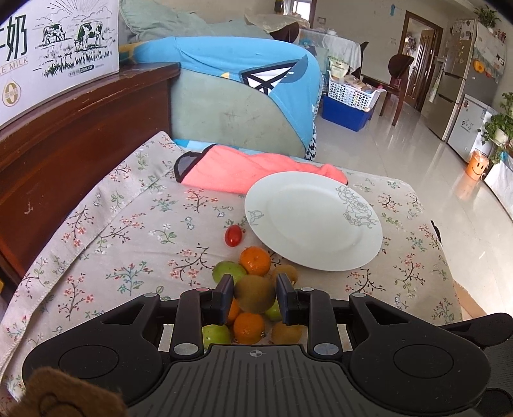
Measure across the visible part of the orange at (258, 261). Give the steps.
True size ≈ 3.3 cm
Edges: (239, 258), (270, 263)
Apparent size = sqrt((270 - 239)^2 + (263 - 258)^2) = 31 px
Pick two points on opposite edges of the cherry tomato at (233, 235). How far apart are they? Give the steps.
True size ≈ 2.7 cm
Edges: (233, 224), (233, 246)
Apparent size = 246 - 224 = 22 px
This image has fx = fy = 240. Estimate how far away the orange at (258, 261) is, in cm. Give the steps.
Depth = focal length * true size / apparent size = 240 * 3.3 / 31 = 25.5 cm
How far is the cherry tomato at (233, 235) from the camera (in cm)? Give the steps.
Depth = focal length * true size / apparent size = 240 * 2.7 / 22 = 29.5 cm
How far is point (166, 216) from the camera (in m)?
0.312
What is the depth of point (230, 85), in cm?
42.5
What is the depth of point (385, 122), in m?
2.076
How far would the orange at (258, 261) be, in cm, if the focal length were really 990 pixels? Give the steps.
Depth = focal length * true size / apparent size = 990 * 3.3 / 31 = 105.4 cm
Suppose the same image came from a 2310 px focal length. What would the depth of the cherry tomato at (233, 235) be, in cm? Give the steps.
Depth = focal length * true size / apparent size = 2310 * 2.7 / 22 = 283.5 cm
